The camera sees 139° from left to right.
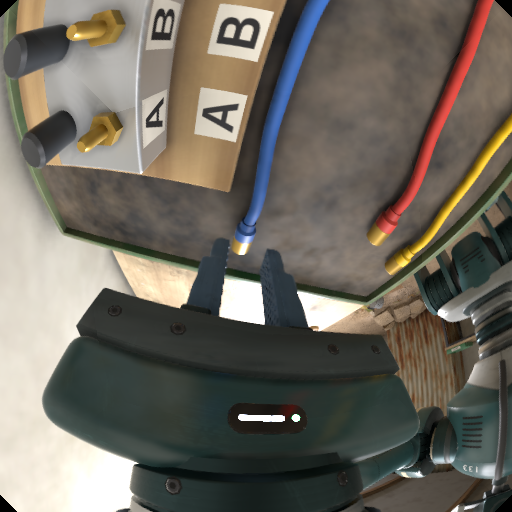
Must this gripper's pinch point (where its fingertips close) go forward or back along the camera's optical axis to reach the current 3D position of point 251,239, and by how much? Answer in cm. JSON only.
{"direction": "forward", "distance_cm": 2.7}

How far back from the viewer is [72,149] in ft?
0.256

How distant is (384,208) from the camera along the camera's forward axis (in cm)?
15.1

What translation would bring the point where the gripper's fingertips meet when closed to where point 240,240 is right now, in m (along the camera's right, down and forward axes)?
(-0.005, -0.013, 0.025)

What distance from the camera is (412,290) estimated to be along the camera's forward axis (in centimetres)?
209.1

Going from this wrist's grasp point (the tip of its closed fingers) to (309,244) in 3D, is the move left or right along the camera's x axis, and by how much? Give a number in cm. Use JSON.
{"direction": "right", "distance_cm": 5.9}

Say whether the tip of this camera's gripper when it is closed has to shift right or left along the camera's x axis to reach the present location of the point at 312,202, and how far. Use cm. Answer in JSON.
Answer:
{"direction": "right", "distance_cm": 5.2}

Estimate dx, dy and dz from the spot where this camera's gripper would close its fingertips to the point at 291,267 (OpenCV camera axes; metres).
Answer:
(0.047, 0.013, 0.080)

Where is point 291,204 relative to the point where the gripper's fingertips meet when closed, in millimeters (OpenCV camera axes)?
(36, -41, 9)

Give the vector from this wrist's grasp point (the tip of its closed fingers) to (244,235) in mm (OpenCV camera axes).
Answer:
(-2, -17, 19)

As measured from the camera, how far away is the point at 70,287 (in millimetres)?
267

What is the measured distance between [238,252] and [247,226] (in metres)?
0.033

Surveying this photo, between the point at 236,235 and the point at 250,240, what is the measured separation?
0.042 feet

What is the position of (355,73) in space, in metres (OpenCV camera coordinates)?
(0.055, -0.101, 0.076)

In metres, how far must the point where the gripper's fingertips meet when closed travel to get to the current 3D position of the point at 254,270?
0.093

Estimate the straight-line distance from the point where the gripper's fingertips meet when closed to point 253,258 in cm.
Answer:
7.3

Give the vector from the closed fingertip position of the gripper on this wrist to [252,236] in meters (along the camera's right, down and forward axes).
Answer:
(0.005, -0.016, 0.023)

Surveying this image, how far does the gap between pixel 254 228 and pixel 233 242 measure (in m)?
0.024

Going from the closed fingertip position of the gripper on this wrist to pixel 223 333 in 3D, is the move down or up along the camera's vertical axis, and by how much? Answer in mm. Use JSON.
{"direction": "down", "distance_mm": 23}

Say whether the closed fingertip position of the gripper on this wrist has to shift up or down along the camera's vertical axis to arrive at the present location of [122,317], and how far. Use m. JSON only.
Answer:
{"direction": "down", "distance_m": 0.018}
